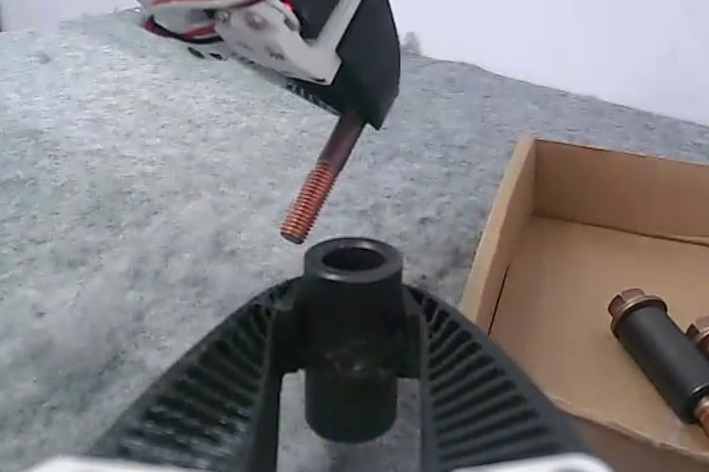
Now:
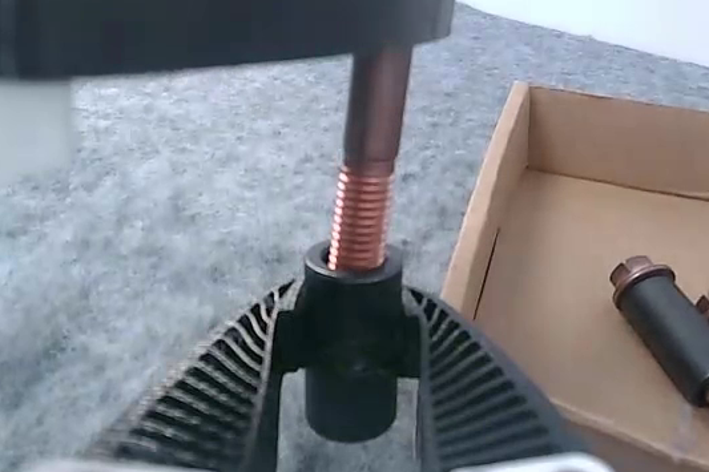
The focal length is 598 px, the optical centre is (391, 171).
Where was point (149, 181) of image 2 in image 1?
[193, 220]
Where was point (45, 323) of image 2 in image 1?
[106, 341]
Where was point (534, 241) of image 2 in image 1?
[540, 277]
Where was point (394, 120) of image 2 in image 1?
moved
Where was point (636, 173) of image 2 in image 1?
[633, 218]
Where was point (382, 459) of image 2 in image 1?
[405, 459]
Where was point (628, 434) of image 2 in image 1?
[616, 423]
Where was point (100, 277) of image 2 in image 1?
[152, 302]
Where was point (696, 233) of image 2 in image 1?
[689, 273]
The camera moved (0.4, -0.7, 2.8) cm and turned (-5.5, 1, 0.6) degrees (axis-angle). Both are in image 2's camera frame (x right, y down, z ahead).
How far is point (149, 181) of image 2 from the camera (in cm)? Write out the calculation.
Match in image 1: (193, 220)
Lens distortion: small
With the camera's turn undone = (193, 220) rotated by (5.5, -1, -0.6) degrees = (182, 165)
Disparity in x = 182 - 149 = 33 px
Pixels from centre = 182 - 391 = -209 px
Depth = (focal length · move right - pixels from centre · move ahead) / disparity = (598 · 0.4 - (-209) · 2.8) / 33 = (239.2 - (-585.2)) / 33 = 824.4 / 33 = 25.0 cm
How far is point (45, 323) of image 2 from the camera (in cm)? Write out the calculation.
Match in image 1: (106, 341)
Lens distortion: small
With the camera's turn undone = (106, 341) rotated by (5.5, -1, -0.6) degrees = (101, 285)
Disparity in x = 101 - 45 = 56 px
Pixels from centre = 101 - 391 = -290 px
Depth = (focal length · move right - pixels from centre · move ahead) / disparity = (598 · 0.4 - (-290) · 2.8) / 56 = (239.2 - (-812)) / 56 = 1051.2 / 56 = 18.8 cm
